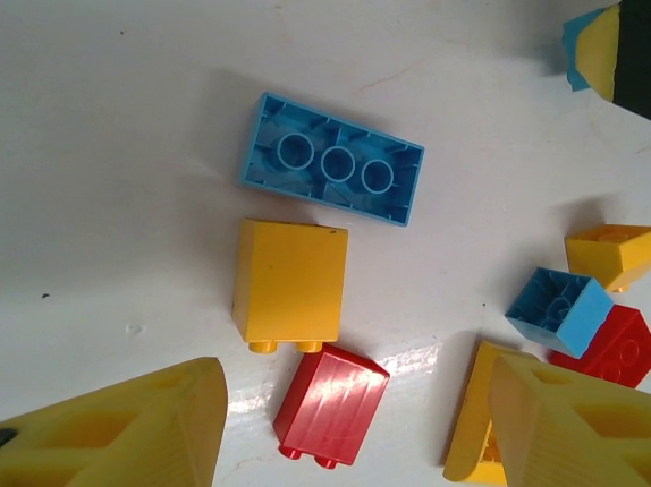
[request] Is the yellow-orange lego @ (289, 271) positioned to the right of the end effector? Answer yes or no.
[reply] no
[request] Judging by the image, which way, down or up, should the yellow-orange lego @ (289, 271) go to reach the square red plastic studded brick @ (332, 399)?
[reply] down
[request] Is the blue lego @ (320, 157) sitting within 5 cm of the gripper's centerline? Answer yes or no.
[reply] yes
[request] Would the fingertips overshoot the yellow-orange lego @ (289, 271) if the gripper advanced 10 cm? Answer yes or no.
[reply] yes
